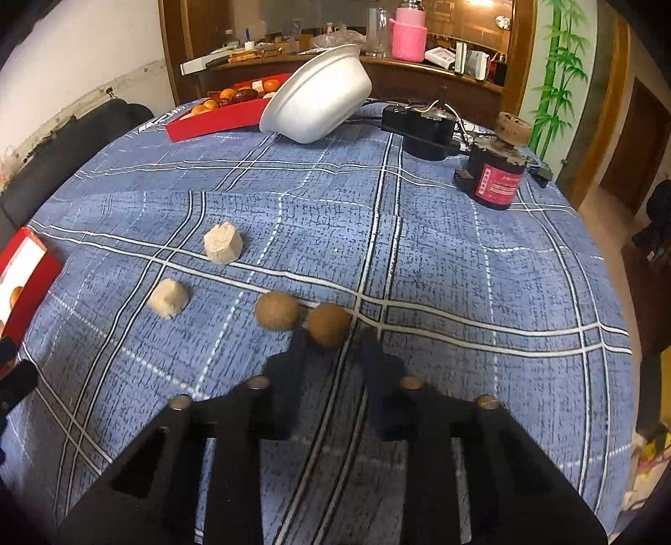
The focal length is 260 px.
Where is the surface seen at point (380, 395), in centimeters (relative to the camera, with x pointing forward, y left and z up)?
(7.5, -1.5, -3.9)

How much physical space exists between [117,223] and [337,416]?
0.270 meters

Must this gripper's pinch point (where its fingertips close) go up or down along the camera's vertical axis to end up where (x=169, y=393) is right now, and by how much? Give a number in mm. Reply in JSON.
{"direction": "down", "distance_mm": 27}

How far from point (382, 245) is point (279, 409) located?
12.2cm

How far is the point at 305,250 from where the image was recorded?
6.53 inches

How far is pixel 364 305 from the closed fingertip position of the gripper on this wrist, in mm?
28

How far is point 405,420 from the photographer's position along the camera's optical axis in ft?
0.217

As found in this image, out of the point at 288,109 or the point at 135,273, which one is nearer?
the point at 135,273

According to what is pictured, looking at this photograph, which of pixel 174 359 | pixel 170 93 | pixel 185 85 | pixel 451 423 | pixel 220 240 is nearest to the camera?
pixel 451 423

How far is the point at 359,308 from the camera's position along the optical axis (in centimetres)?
13.9

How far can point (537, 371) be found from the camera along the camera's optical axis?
0.346 ft

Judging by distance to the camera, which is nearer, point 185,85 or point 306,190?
point 306,190

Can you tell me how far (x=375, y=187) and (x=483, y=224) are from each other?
9.7cm

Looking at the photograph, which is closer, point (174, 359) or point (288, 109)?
point (174, 359)

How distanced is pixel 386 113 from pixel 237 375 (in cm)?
32.2

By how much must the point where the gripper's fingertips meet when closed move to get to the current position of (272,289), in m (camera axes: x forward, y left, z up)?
(0.019, 0.036, 0.027)

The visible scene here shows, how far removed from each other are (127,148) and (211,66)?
0.585 metres

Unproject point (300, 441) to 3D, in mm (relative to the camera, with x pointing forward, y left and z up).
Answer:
(96, 14, -74)

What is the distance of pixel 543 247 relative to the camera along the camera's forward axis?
0.501 ft

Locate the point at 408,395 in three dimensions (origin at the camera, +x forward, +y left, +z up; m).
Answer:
(0.072, -0.024, -0.038)

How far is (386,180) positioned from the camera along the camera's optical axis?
21.8 cm

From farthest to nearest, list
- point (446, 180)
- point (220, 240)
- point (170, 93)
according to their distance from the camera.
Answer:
point (170, 93) > point (446, 180) > point (220, 240)

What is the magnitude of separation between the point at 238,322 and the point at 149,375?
0.065m

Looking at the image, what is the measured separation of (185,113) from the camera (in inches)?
13.23

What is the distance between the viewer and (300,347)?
101mm

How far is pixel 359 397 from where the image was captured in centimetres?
10.9

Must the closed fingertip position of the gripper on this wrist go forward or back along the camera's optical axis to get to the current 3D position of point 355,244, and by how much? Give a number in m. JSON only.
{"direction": "forward", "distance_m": 0.038}
